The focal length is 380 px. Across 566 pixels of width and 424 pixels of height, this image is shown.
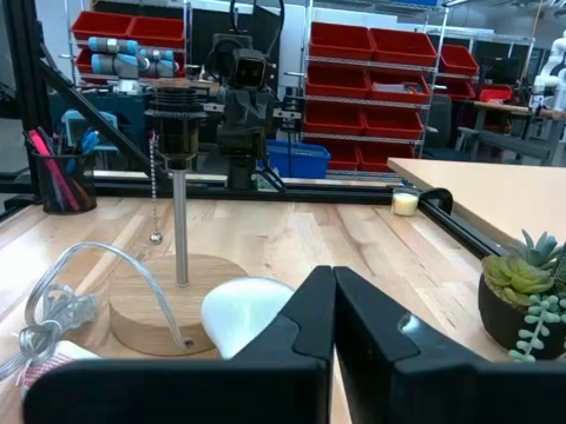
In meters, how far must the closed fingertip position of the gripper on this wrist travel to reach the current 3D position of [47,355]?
0.302

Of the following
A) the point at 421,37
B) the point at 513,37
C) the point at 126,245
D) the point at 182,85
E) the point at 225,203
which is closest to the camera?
the point at 182,85

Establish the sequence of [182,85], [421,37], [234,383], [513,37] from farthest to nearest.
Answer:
[513,37]
[421,37]
[182,85]
[234,383]

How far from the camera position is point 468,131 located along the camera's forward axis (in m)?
3.778

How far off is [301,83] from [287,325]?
3403 millimetres

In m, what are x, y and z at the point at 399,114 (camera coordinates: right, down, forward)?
(1.047, -0.874, 3.376)

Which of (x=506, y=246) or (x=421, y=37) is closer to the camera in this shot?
(x=506, y=246)

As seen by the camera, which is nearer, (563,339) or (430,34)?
(563,339)

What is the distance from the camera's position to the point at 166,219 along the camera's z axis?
24.64 inches

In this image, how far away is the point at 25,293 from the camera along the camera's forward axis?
0.406m

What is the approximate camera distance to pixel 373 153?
133.63 inches

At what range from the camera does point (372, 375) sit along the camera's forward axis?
0.224 feet

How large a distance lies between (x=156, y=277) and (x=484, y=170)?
3.335 feet

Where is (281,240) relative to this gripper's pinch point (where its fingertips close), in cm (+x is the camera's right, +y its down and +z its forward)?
(-1.7, 2.4, 46.0)

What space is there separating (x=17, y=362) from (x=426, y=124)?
3.557m

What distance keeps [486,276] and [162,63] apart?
3.096 meters

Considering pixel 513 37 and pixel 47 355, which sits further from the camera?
pixel 513 37

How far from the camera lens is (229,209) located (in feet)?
2.268

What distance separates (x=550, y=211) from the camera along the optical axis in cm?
74.8

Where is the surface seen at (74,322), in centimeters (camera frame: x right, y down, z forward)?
(-19.1, 10.2, 35.4)

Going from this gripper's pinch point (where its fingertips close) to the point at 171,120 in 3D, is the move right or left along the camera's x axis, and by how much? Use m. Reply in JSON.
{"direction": "left", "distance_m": 0.103}

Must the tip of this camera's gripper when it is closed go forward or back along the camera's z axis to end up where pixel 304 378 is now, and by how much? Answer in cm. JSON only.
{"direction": "back", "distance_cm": 7.5}

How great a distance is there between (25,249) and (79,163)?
0.547 ft

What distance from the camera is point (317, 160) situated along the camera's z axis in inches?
104.37

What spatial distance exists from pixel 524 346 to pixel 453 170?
0.806 m

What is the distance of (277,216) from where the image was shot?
0.665m

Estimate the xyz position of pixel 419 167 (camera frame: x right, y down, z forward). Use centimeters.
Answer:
(37.9, -12.2, 103.9)
